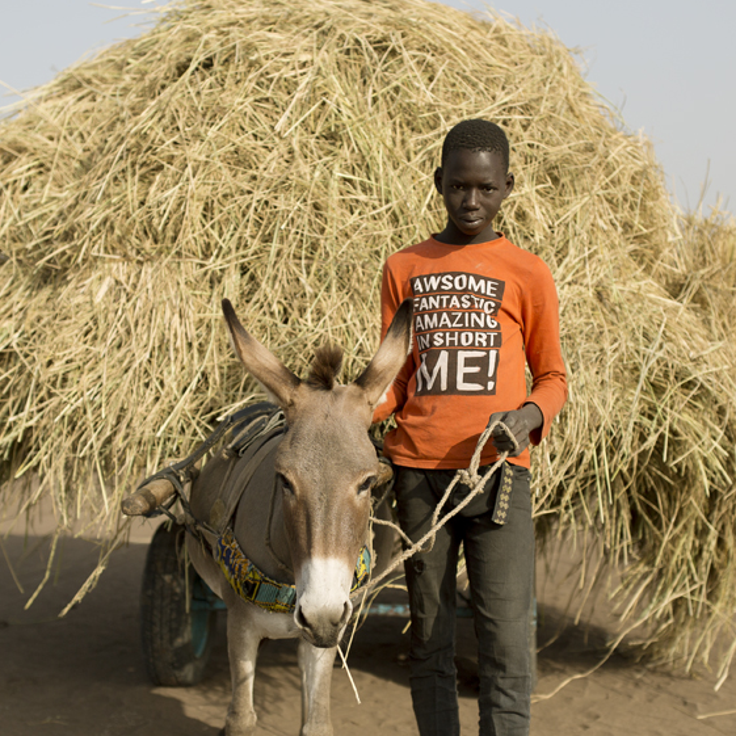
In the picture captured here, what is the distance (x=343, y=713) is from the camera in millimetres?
4647

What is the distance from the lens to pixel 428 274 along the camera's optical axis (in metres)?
3.10

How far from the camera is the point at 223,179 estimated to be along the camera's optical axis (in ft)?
14.2

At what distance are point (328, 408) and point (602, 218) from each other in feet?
7.54

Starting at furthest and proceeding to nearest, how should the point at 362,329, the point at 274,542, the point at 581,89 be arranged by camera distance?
the point at 581,89
the point at 362,329
the point at 274,542

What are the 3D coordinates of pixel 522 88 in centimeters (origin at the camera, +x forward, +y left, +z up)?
(467, -72, 129)

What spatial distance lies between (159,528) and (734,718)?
274cm

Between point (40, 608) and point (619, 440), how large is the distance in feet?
12.7

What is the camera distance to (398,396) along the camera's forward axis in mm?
3171

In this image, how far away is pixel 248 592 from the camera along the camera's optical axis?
310cm

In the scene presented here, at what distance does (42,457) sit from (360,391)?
195 cm

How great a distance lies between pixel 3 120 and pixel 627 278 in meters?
3.06

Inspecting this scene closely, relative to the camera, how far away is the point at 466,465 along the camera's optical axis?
303cm

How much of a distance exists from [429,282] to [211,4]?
2.60 m

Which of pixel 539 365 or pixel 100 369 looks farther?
pixel 100 369

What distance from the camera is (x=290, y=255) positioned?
4210 millimetres

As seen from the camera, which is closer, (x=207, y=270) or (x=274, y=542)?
(x=274, y=542)

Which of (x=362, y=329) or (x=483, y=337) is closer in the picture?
(x=483, y=337)

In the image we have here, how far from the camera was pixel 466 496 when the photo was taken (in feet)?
9.75

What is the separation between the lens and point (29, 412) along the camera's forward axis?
4201mm

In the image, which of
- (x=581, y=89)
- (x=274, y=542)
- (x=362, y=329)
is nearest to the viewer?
(x=274, y=542)

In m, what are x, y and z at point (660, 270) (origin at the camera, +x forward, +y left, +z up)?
(4.63, -1.35, 0.45)

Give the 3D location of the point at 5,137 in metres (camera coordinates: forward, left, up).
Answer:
(4.76, 1.69, 1.08)
